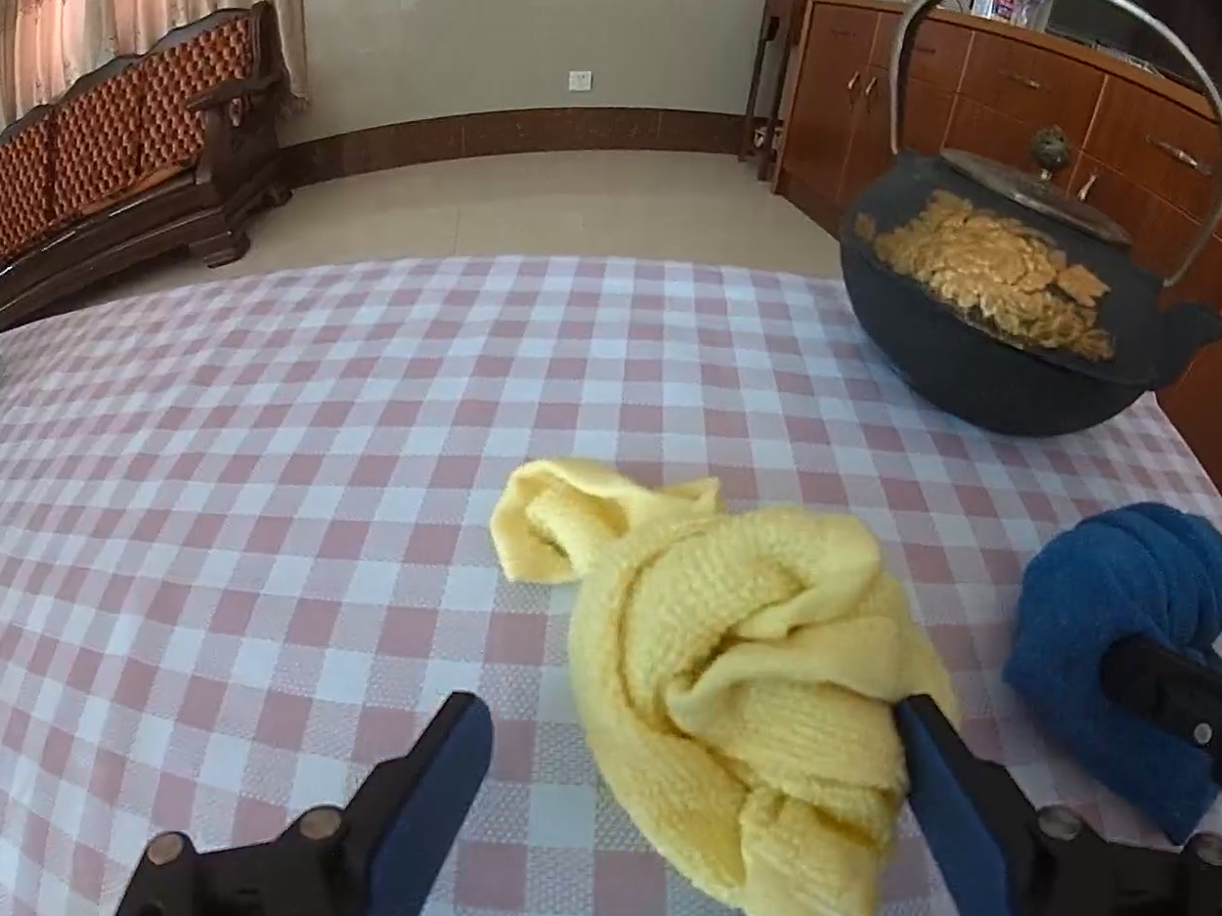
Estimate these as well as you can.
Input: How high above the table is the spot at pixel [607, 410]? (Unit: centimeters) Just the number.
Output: 0.0
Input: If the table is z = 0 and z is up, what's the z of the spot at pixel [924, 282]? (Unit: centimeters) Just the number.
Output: 5.7
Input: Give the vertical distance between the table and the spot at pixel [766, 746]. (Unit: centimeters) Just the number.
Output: 4.0
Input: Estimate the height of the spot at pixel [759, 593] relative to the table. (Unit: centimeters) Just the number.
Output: 5.0
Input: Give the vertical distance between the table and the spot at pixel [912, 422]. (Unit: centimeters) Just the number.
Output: 0.0
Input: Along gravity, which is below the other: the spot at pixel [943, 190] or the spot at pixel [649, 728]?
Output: spot at pixel [649, 728]
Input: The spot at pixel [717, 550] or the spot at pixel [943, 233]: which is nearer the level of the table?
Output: spot at pixel [717, 550]
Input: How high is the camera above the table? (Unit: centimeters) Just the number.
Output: 12.8
